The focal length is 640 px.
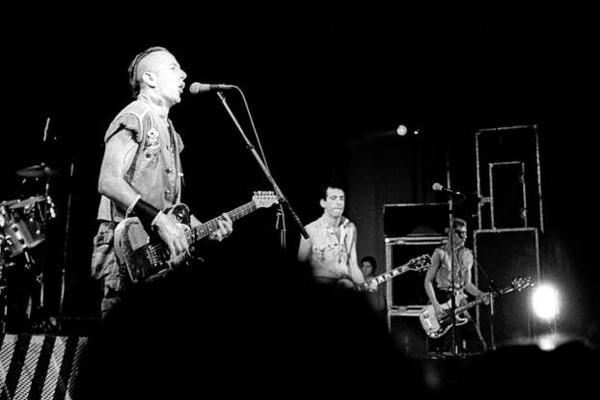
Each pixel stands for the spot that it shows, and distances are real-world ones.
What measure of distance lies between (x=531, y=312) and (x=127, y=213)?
262 inches

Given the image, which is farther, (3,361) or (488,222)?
(488,222)

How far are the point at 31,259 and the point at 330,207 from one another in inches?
138

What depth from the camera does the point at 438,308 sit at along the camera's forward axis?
7.80m

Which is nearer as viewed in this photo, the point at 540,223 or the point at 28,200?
the point at 28,200

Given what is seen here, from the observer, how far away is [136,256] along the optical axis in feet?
9.46

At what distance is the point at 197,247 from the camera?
3.21m

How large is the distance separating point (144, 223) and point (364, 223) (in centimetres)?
844

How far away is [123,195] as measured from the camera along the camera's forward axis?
2936 millimetres

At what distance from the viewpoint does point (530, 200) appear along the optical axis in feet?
30.4

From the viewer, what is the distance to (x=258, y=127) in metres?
7.71

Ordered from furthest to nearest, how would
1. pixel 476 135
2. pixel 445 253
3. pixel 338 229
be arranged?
pixel 476 135 > pixel 445 253 > pixel 338 229

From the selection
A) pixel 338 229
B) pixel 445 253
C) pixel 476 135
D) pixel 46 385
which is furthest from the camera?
pixel 476 135

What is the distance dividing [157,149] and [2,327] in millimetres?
2863

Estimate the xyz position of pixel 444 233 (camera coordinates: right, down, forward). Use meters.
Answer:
(1.86, 0.44, 8.29)

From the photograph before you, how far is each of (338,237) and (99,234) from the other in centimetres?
325

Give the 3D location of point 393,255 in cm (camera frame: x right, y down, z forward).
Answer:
(123, 74, 849)

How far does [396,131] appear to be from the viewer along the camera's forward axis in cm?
1076

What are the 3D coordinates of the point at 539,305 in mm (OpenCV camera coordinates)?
(2992, 1313, 8016)

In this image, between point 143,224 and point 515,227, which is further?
point 515,227

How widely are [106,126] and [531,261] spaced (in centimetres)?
556

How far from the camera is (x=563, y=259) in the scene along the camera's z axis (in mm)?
8992

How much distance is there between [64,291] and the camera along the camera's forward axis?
774cm
